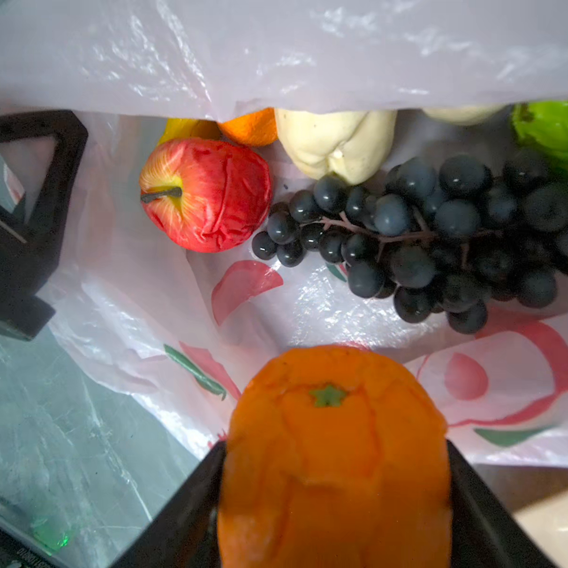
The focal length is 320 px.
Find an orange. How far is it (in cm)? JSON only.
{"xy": [330, 430], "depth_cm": 7.6}
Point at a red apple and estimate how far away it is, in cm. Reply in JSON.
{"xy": [203, 180], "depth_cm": 16.3}
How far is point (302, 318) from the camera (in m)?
0.215
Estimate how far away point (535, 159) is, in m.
0.132
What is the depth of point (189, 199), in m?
0.166
